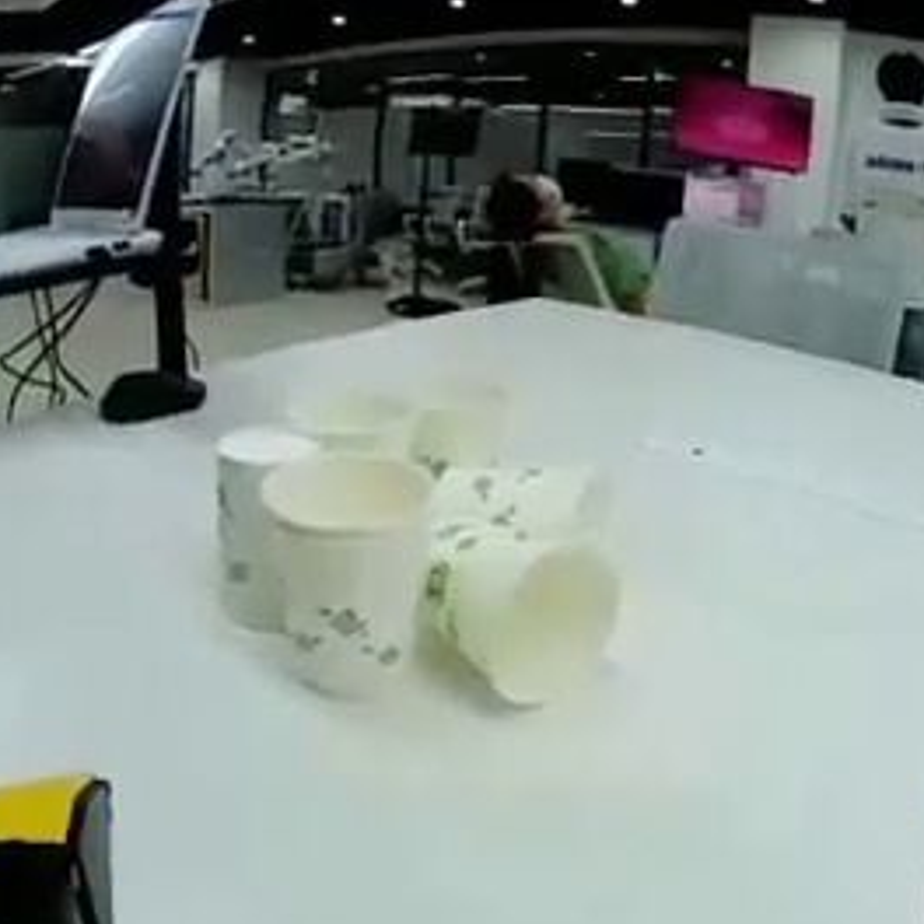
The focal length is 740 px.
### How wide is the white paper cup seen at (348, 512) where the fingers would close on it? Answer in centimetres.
Roughly 5.6 centimetres.

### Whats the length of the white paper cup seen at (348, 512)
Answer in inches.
Roughly 4.1 inches.

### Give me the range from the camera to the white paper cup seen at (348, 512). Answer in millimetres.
Roughly 292 millimetres.

